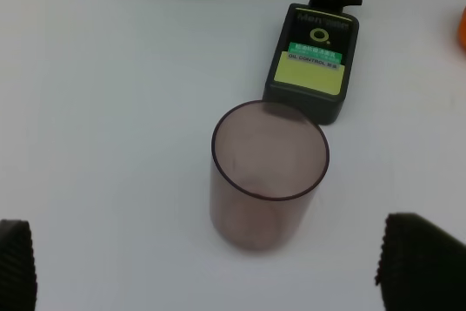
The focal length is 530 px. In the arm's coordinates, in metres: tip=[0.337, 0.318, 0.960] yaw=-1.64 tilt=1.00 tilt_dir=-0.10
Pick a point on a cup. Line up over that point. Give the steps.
Cup: pixel (268, 188)
Going straight down, the gripper lands: below the image
Offset right in the image ≈ 0.067 m
Offset up in the image ≈ 0.126 m
Image right, in the arm's axes = (cos(yaw), sin(yaw)) = (cos(-1.64), sin(-1.64)) = (-0.069, -0.998)
Image up, in the arm's axes = (-sin(yaw), cos(yaw)) = (0.998, -0.069)
Move = offset right × image right + offset up × image up = 0.067 × (-0.069, -0.998) + 0.126 × (0.998, -0.069) = (0.121, -0.076) m
New position = tip + move = (0.337, 0.318) + (0.121, -0.076) = (0.458, 0.242) m
Length of the move = √(0.121² + (-0.076)²) = 0.143 m
Lined up before moving (within 0.02 m)? 0.143 ≥ 0.02, so no
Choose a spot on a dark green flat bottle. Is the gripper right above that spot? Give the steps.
Dark green flat bottle: pixel (311, 64)
Going straight down, the gripper lands: below the image
Offset right in the image ≈ 0.108 m
Offset up in the image ≈ 0.227 m
Image right, in the arm's axes = (cos(yaw), sin(yaw)) = (cos(-1.64), sin(-1.64)) = (-0.069, -0.998)
Image up, in the arm's axes = (-sin(yaw), cos(yaw)) = (0.998, -0.069)
Move = offset right × image right + offset up × image up = 0.108 × (-0.069, -0.998) + 0.227 × (0.998, -0.069) = (0.219, -0.123) m
New position = tip + move = (0.337, 0.318) + (0.219, -0.123) = (0.556, 0.195) m
Length of the move = √(0.219² + (-0.123)²) = 0.251 m
Lined up (within 0.02 m)? 0.251 ≥ 0.02, so no
